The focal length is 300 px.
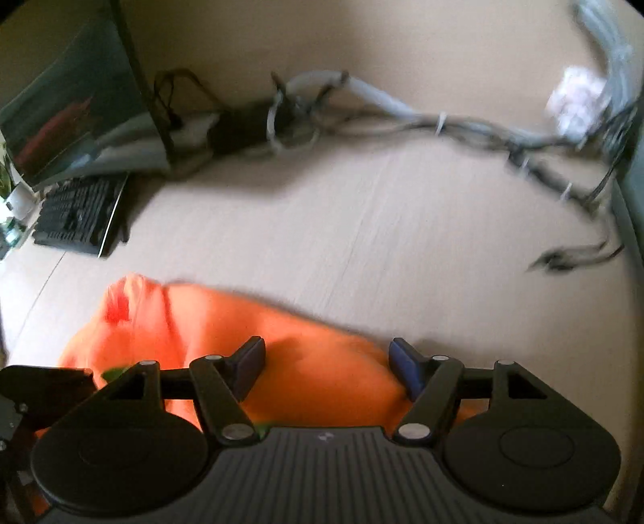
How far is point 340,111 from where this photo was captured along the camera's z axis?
0.329 meters

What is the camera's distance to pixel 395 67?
0.880 feet

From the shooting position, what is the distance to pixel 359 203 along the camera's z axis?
265mm

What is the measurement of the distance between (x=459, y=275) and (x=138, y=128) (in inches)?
11.40

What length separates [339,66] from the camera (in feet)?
0.951

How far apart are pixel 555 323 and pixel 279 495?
0.207 meters

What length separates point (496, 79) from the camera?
0.227 metres

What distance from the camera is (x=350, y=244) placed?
0.241m

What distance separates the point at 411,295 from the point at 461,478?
6.55 inches

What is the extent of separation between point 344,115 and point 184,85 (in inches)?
10.66

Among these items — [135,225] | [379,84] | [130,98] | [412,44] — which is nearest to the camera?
[130,98]

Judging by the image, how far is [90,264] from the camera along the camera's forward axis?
0.342 m

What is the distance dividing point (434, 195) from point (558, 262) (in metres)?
0.124

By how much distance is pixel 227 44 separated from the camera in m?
0.296

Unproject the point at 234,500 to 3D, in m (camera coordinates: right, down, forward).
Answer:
(-0.015, 0.038, 0.038)

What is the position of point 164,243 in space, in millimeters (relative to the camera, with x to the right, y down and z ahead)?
(-187, -37, 315)

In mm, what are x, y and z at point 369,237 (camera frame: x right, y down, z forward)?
(37, -31, 241)

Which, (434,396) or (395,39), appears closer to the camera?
(434,396)

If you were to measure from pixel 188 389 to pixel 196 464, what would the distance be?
0.041 meters

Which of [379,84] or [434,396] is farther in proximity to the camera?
[379,84]

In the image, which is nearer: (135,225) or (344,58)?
(344,58)

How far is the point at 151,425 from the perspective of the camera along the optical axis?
0.053 meters

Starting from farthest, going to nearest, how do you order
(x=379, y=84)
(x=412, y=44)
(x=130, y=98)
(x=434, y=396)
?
(x=379, y=84) → (x=412, y=44) → (x=130, y=98) → (x=434, y=396)
